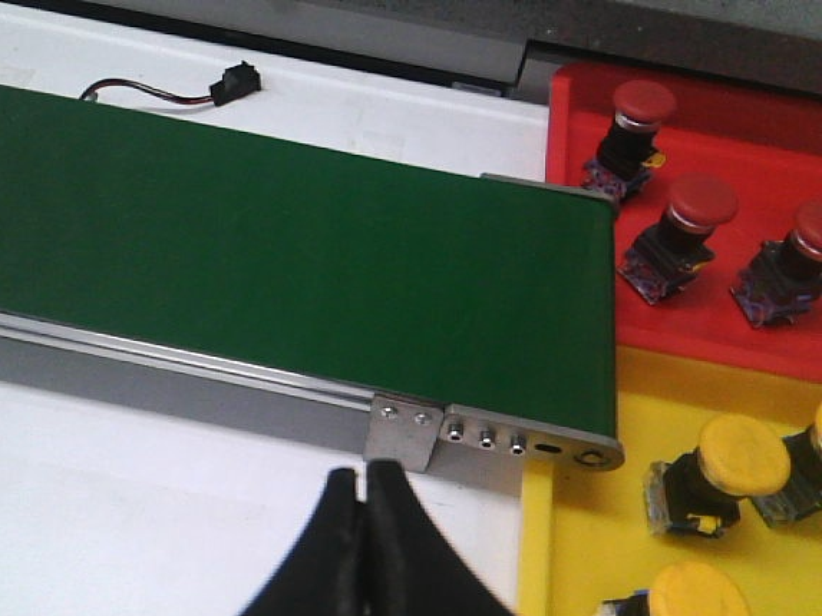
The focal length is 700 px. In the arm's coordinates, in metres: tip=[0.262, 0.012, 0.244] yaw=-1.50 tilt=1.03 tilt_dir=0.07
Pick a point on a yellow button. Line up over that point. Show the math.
Yellow button: pixel (699, 609)
Going straight down, the gripper lands: below the picture
Offset right in the picture ≈ 0.121 m
Offset up in the picture ≈ 0.030 m
Picture right, in the arm's axes = (cos(yaw), sin(yaw)) = (cos(-1.50), sin(-1.50)) = (0.071, -0.997)
Picture up, in the arm's axes = (-sin(yaw), cos(yaw)) = (0.997, 0.071)
Move = offset right × picture right + offset up × picture up = 0.121 × (0.071, -0.997) + 0.030 × (0.997, 0.071) = (0.039, -0.119) m
Target = tip + move = (0.262, 0.012) + (0.039, -0.119) = (0.301, -0.107) m
Distance to move = √(0.039² + (-0.119)²) = 0.125 m
Lined up already (within 0.02 m)? 0.125 ≥ 0.02, so no
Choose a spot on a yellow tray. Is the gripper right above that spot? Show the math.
Yellow tray: pixel (587, 550)
Going straight down, the gripper lands: below the picture
Offset right in the picture ≈ 0.108 m
Offset up in the picture ≈ 0.080 m
Picture right, in the arm's axes = (cos(yaw), sin(yaw)) = (cos(-1.50), sin(-1.50)) = (0.071, -0.997)
Picture up, in the arm's axes = (-sin(yaw), cos(yaw)) = (0.997, 0.071)
Move = offset right × picture right + offset up × picture up = 0.108 × (0.071, -0.997) + 0.080 × (0.997, 0.071) = (0.087, -0.102) m
Target = tip + move = (0.262, 0.012) + (0.087, -0.102) = (0.349, -0.090) m
Distance to move = √(0.087² + (-0.102)²) = 0.134 m
Lined up (within 0.02 m)? 0.134 ≥ 0.02, so no
